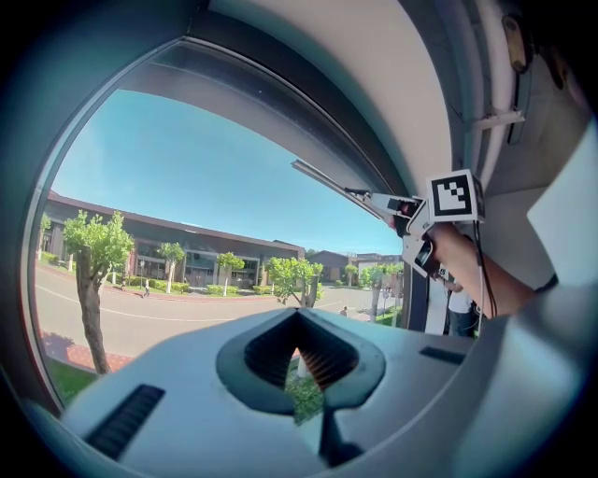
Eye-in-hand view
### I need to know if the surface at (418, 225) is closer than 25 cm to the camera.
yes

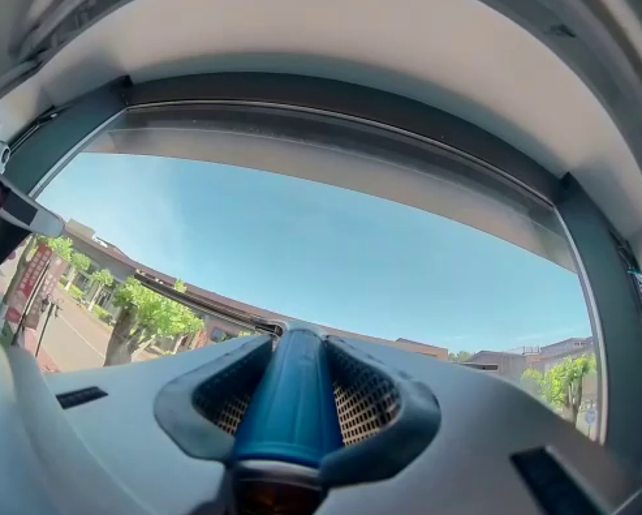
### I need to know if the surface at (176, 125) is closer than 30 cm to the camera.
no

